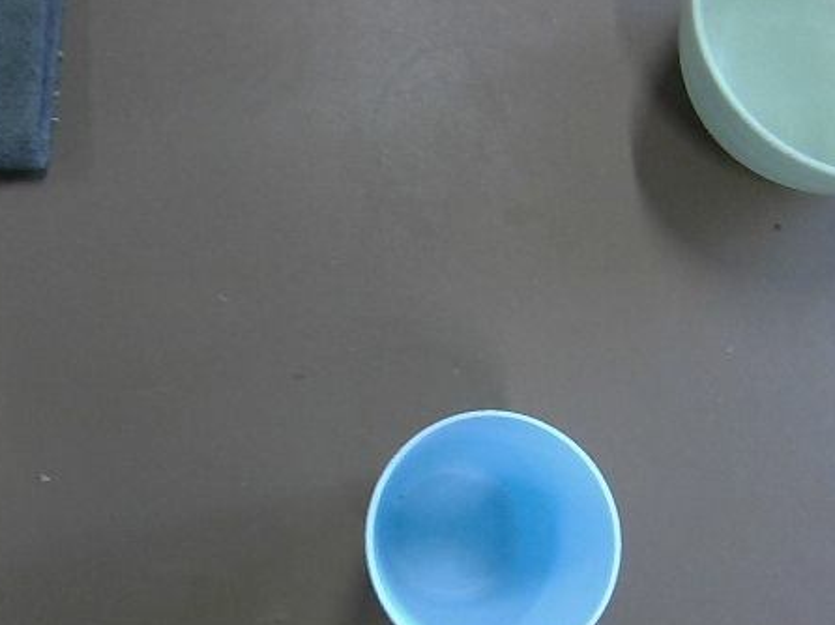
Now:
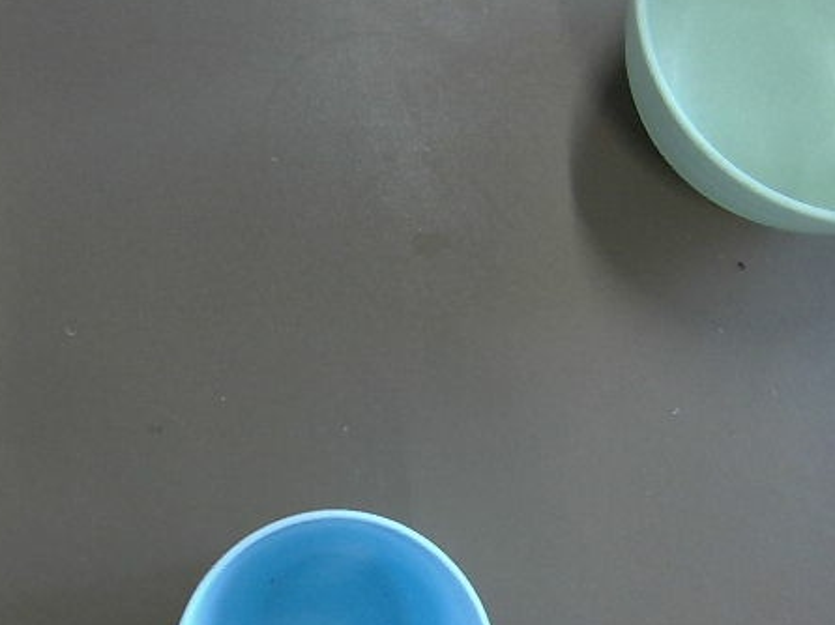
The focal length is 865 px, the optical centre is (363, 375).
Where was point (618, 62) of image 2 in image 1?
[668, 61]
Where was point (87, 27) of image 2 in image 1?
[224, 45]
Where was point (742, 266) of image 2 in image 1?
[779, 228]
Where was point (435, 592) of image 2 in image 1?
[552, 485]
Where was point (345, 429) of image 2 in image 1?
[455, 371]
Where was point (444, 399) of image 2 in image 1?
[536, 345]
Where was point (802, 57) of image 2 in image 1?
[822, 52]
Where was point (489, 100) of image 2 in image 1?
[561, 96]
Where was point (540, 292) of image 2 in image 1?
[611, 254]
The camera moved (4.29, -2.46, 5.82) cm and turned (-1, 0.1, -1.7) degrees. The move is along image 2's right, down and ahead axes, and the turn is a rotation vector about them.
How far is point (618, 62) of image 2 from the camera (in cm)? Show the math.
In image 1: (668, 61)
Lens distortion: small
Without the rotation = (668, 61) rotated by (1, -0.1, 1.7) degrees = (678, 53)
Parallax in x = 678 - 618 = 60 px
Pixels from centre = 678 - 363 = 315 px
Depth = (focal length × move right - pixels from centre × move ahead) / parallax = (865 × 4.29 - 315 × 5.82) / 60 = (3710.85 - 1833.3) / 60 = 1877.55 / 60 = 31.3 cm
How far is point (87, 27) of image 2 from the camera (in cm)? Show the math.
In image 1: (224, 45)
Lens distortion: small
Without the rotation = (224, 45) rotated by (1, -0.1, 1.7) degrees = (232, 23)
Parallax in x = 232 - 87 = 145 px
Pixels from centre = 232 - 363 = -131 px
Depth = (focal length × move right - pixels from centre × move ahead) / parallax = (865 × 4.29 - (-131) × 5.82) / 145 = (3710.85 - (-762.42)) / 145 = 4473.27 / 145 = 30.9 cm
